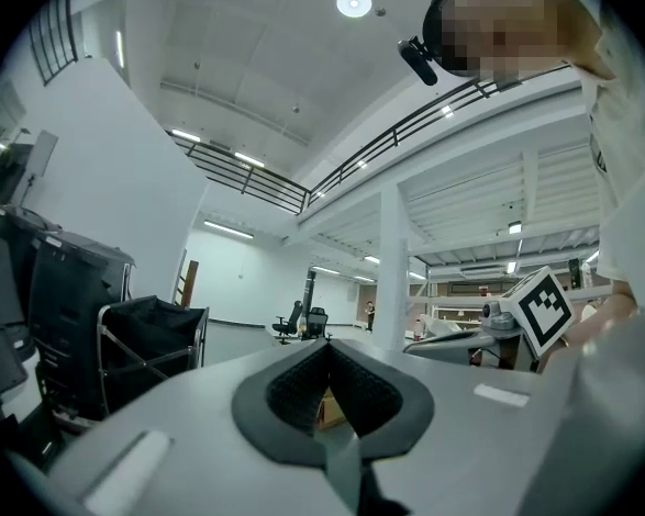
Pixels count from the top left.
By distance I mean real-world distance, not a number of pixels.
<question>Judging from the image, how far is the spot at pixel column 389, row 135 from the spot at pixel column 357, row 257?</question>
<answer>About 10.4 ft</answer>
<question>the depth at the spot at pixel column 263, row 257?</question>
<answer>About 14.6 ft</answer>
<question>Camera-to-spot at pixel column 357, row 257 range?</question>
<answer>About 15.5 ft</answer>
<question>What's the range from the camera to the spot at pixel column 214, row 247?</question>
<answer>About 12.3 ft</answer>
